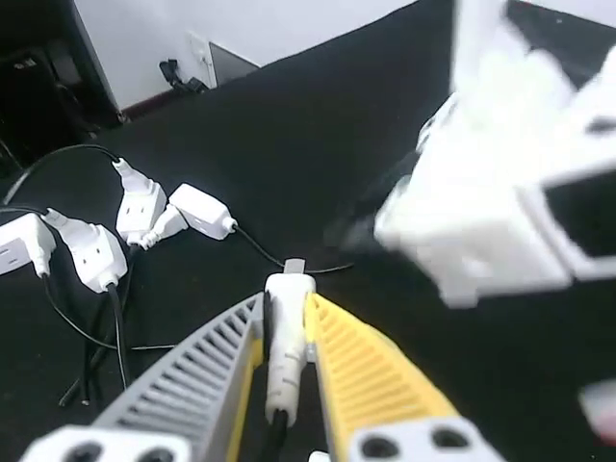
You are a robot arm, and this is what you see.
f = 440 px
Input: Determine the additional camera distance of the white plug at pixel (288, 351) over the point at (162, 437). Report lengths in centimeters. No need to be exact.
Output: 6 centimetres
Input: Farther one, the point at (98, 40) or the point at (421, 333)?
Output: the point at (98, 40)
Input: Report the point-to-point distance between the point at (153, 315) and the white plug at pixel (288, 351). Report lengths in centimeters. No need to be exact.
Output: 21 centimetres
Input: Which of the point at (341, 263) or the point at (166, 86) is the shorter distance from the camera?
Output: the point at (341, 263)
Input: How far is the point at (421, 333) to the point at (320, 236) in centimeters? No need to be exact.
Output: 11 centimetres
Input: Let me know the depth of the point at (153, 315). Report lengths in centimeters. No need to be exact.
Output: 31 centimetres
